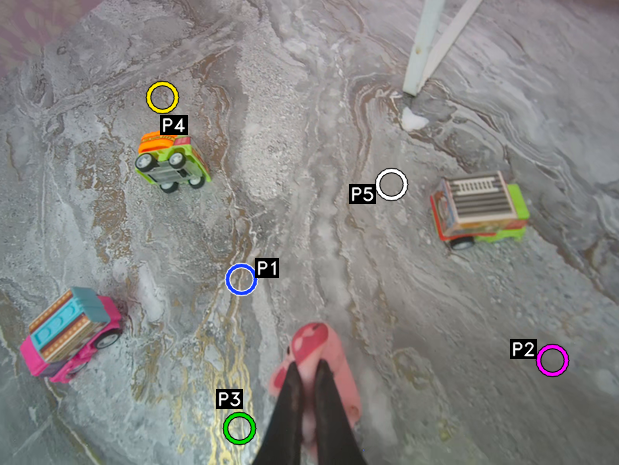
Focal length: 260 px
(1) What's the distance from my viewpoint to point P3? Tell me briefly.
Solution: Roughly 0.143 m from the viewpoint.
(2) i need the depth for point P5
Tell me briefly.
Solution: Somewhere near 0.184 m.
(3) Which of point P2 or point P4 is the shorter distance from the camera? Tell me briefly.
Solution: That's point P2.
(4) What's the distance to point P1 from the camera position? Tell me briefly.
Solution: The depth is 0.171 m.
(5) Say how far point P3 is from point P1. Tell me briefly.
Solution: Approximately 0.076 m.
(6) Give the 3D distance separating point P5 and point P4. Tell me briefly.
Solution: I get 0.217 m.
